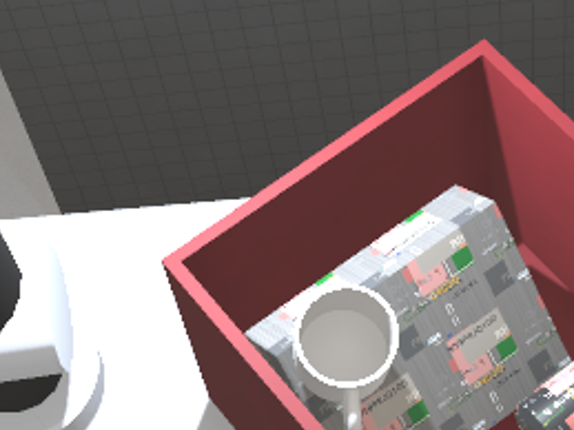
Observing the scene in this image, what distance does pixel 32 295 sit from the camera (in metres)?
1.372

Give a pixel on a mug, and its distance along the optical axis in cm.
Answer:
(344, 349), 132.2 cm

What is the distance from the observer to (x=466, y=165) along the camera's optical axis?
4.868 feet

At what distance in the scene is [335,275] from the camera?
1.386m

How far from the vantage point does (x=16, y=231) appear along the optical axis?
63.57 inches

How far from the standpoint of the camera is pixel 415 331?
136.8 cm

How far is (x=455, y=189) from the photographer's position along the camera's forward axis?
141.7cm

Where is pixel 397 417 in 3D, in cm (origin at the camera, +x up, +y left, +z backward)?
(-15.3, -8.4, -137.8)

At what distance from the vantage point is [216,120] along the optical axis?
2108 millimetres

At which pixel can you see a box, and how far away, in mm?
(448,340), 1382 mm

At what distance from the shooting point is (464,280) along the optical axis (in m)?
1.375
